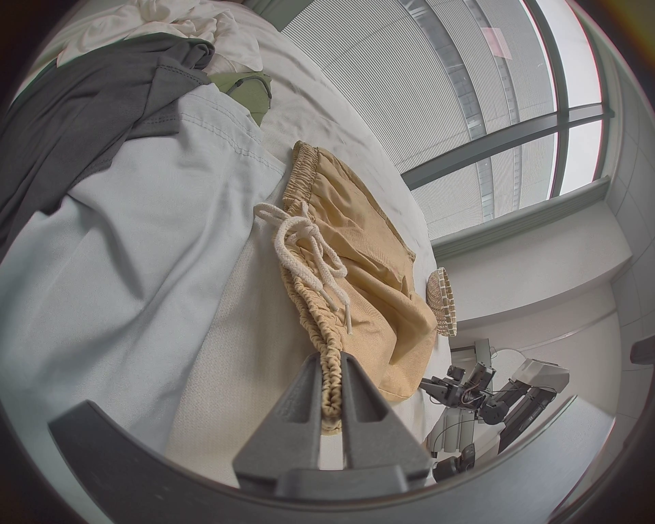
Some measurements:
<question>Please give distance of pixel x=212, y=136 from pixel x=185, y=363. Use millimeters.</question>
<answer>Best guess: 164 mm.</answer>
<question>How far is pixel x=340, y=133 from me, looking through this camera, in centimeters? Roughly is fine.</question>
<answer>The depth is 40 cm.</answer>
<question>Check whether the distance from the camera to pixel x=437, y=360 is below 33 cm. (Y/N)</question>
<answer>N.</answer>
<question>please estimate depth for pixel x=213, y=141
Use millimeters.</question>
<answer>It's roughly 110 mm from the lens.</answer>
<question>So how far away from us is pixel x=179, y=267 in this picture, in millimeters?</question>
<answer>Pixel x=179, y=267 sits about 87 mm away.</answer>
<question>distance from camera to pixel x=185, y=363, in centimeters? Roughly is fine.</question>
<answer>Somewhere near 7 cm.</answer>
